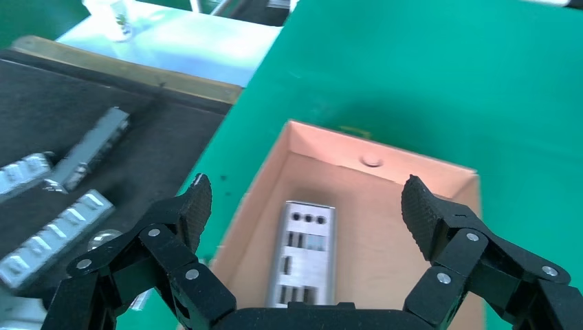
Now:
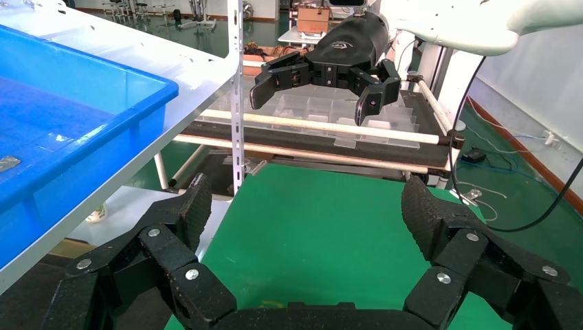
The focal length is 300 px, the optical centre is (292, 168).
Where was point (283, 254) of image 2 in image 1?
[366, 74]
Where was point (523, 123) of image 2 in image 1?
out of view
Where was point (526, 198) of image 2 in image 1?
out of view
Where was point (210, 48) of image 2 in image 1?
out of view
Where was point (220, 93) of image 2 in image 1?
out of view
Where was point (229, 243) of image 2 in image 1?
[289, 56]
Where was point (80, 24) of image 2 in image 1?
out of view
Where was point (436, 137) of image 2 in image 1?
out of view
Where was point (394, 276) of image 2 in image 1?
[528, 113]
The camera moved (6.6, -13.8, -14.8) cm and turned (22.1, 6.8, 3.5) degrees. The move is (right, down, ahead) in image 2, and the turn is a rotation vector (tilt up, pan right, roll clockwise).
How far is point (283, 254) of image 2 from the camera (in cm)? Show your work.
Same point in image 1: (366, 74)
Lens distortion: small
With the camera's turn undone = (366, 74) rotated by (-22.1, -6.8, -3.5) degrees = (324, 190)
Shift in y = 190 - 254 = -64 px
Pixels from centre = 190 - 168 = 22 px
Depth = (focal length · move down - pixels from centre · move ahead) / shift = (300 · (-13.8) - 22 · (-14.8)) / (-64) = (-4140 - (-325.6)) / (-64) = -3814.4 / (-64) = 59.6 cm
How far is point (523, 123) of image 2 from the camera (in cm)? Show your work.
Same point in image 1: out of view, so can't triangulate
Depth ≈ 288.1 cm
